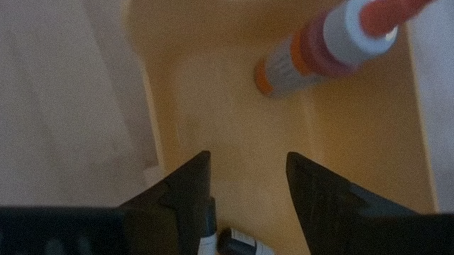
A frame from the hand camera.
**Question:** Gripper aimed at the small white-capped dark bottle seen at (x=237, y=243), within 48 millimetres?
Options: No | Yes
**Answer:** No

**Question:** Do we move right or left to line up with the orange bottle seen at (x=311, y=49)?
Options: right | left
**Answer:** right

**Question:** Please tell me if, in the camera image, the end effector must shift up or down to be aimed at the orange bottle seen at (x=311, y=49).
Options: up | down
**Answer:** up

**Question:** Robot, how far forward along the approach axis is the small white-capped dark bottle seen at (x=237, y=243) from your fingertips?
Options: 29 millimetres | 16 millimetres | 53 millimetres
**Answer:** 29 millimetres

